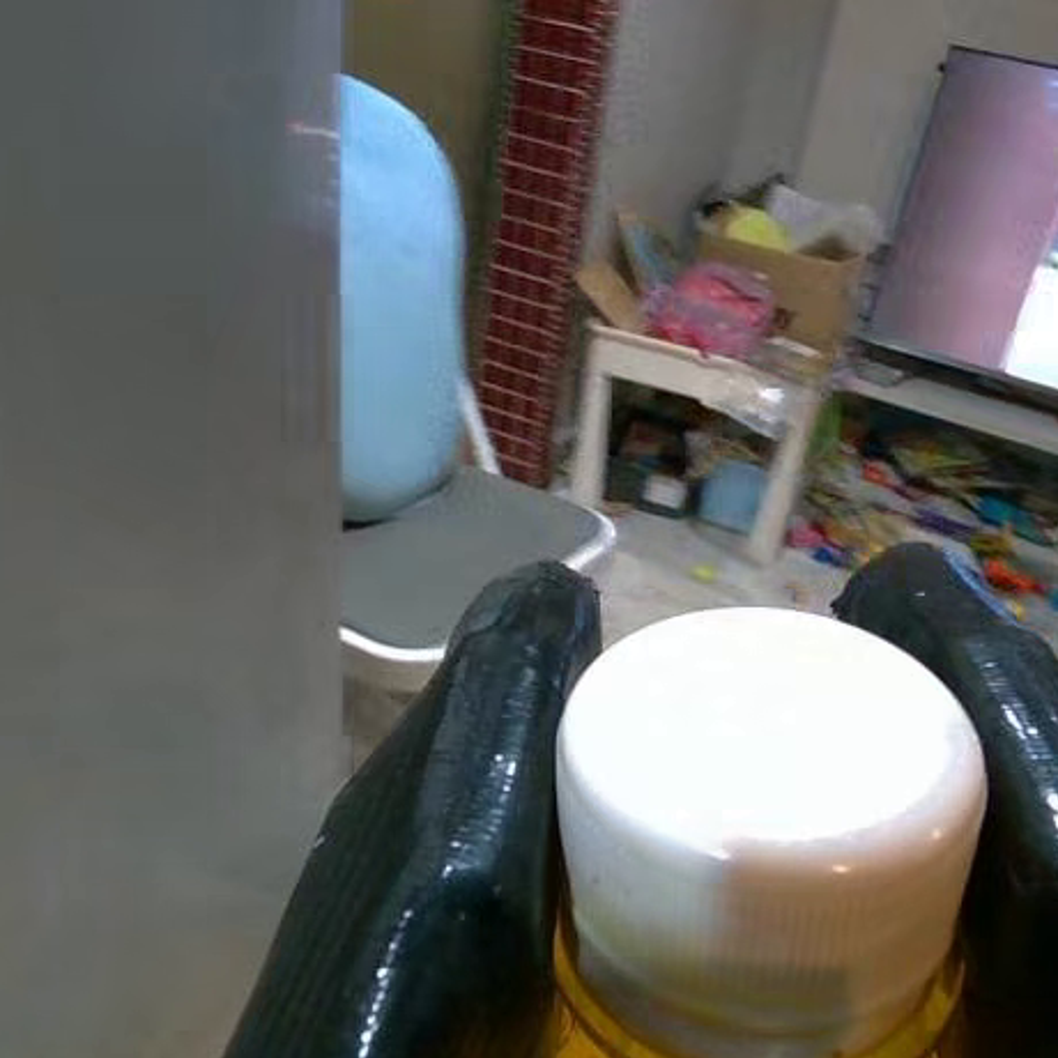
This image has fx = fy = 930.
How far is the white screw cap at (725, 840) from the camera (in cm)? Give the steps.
Actual size ≈ 2.7 cm
Edges: (562, 840), (976, 840)
Size in the image = 976 - 562 = 414 px
Distance = focal length × actual size / size in the image = 930 × 2.7 / 414 = 6.1 cm
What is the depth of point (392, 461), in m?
1.005
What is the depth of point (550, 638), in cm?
7.7
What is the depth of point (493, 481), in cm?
113.2
